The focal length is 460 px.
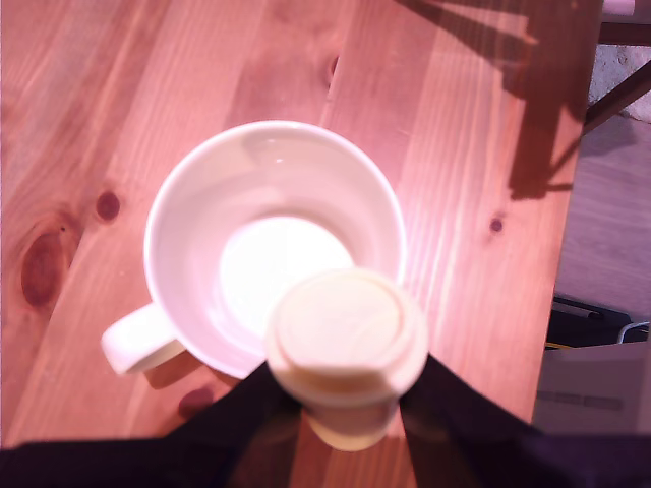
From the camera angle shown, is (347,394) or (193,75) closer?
(347,394)

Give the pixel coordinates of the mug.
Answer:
[183,244]

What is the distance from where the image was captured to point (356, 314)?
0.088 meters

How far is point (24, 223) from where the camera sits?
0.712ft

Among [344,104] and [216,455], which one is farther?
[344,104]

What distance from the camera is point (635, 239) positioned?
130.6cm

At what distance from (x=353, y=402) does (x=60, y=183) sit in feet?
0.664

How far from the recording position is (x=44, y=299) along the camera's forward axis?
212 mm

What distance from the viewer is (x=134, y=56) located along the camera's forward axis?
0.770ft

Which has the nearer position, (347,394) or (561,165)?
(347,394)

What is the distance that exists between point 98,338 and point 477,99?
8.63 inches

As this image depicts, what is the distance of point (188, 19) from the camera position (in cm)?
24.0

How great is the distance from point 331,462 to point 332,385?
0.488 feet

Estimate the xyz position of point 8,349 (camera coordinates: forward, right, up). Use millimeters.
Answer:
(207, -144, -46)

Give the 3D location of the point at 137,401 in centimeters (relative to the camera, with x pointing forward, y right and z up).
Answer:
(20.8, -8.6, -6.9)

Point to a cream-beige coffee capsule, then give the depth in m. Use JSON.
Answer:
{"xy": [347, 341], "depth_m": 0.084}

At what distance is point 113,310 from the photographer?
0.694 ft

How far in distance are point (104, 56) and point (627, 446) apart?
0.863 feet

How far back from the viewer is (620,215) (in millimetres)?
1315
